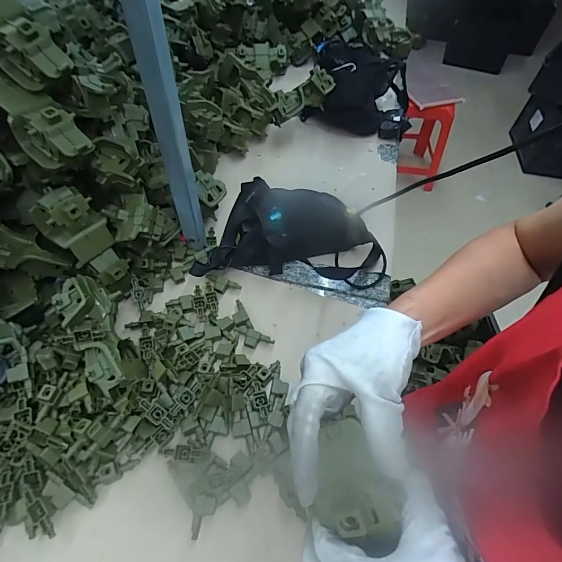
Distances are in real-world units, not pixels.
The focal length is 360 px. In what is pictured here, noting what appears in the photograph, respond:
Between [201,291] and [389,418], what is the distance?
436 mm

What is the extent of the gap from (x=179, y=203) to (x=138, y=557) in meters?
0.479

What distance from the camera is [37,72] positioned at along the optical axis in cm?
49.0

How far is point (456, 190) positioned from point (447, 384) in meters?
1.855

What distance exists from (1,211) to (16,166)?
107 millimetres

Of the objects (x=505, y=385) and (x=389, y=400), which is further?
(x=389, y=400)

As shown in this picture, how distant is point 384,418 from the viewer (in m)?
0.244

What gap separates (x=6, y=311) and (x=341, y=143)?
0.769 metres

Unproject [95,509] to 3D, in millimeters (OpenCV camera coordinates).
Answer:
(-226, 277, 443)

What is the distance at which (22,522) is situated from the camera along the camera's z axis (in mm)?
427

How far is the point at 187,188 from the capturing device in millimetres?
568

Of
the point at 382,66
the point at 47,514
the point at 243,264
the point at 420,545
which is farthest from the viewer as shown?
the point at 382,66

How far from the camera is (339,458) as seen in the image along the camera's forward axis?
0.804 feet

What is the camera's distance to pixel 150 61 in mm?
423

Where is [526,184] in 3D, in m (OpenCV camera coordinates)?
(1.274, -0.503, 1.894)

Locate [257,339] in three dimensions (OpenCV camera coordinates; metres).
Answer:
(-0.037, 0.092, 0.580)

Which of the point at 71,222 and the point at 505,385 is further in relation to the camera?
the point at 71,222

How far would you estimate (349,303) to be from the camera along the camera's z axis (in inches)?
25.35

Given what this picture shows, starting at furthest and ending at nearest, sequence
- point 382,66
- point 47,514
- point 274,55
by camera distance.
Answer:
point 274,55 → point 382,66 → point 47,514

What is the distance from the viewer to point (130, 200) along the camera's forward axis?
0.569 m

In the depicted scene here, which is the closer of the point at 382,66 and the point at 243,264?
the point at 243,264

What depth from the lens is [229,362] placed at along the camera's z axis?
0.548m

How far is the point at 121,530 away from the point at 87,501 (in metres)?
0.056
